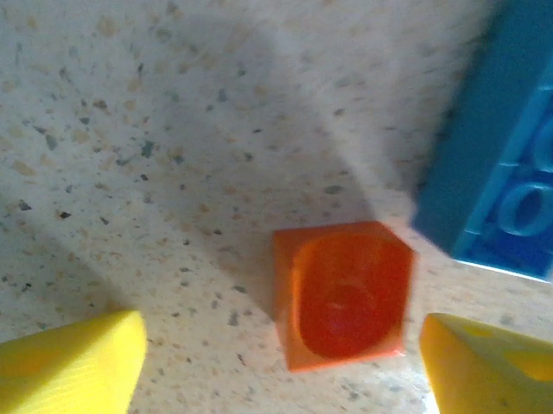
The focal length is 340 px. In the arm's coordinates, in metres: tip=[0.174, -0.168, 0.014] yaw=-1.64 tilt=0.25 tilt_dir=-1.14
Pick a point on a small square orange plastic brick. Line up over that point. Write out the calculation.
Small square orange plastic brick: pixel (341, 293)
Where the gripper would land: (281, 329)
Error right in the image ≈ 0.016 m
Error up in the image ≈ 0.009 m
Image right, in the arm's axes = (cos(yaw), sin(yaw)) = (cos(-1.64), sin(-1.64)) = (-0.069, -0.998)
Image up, in the arm's axes = (-sin(yaw), cos(yaw)) = (0.998, -0.069)
Move = error right × image right + error up × image up = 0.016 × (-0.069, -0.998) + 0.009 × (0.998, -0.069) = (0.008, -0.017) m
New position = tip + move = (0.174, -0.168) + (0.008, -0.017) = (0.182, -0.185) m
Distance to move = √(0.008² + (-0.017)²) = 0.019 m
Lined up to begin with (within 0.02 m)? 0.019 < 0.02, so yes
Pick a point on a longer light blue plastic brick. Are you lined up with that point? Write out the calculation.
Longer light blue plastic brick: pixel (501, 172)
Where the gripper would land: (281, 329)
Error right in the image ≈ 0.045 m
Error up in the image ≈ 0.045 m
Image right, in the arm's axes = (cos(yaw), sin(yaw)) = (cos(-1.64), sin(-1.64)) = (-0.069, -0.998)
Image up, in the arm's axes = (-sin(yaw), cos(yaw)) = (0.998, -0.069)
Move = error right × image right + error up × image up = 0.045 × (-0.069, -0.998) + 0.045 × (0.998, -0.069) = (0.042, -0.048) m
New position = tip + move = (0.174, -0.168) + (0.042, -0.048) = (0.216, -0.216) m
Distance to move = √(0.042² + (-0.048)²) = 0.064 m
Lined up (within 0.02 m)? 0.064 ≥ 0.02, so no
